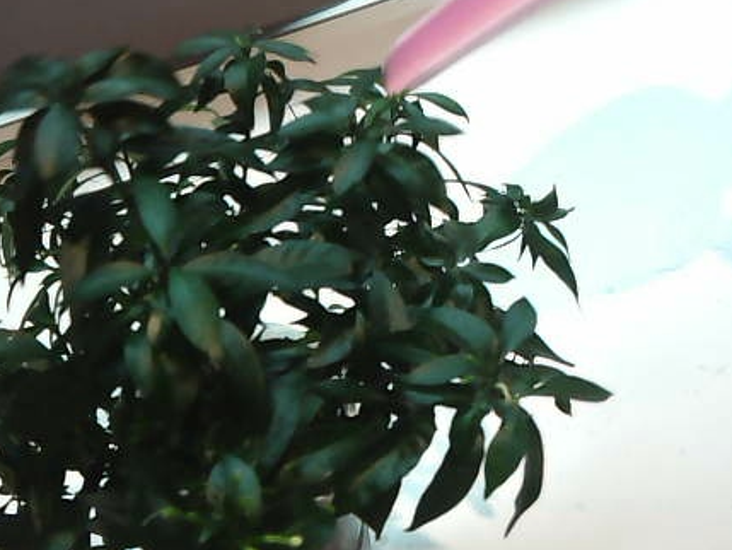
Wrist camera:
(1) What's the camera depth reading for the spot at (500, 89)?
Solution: The spot at (500, 89) lies at roughly 68.9 cm from the camera.
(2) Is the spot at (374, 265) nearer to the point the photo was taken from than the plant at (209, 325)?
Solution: no
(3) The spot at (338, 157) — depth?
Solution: Looking through the camera, the spot at (338, 157) is about 21.8 cm away.
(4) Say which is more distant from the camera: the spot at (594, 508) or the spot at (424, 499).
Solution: Ranking the spot at (594, 508) and the spot at (424, 499) by depth, the farther comes out as the spot at (594, 508).
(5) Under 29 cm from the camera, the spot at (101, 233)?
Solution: yes
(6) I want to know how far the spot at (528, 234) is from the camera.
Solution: The depth of the spot at (528, 234) is 32.1 cm.
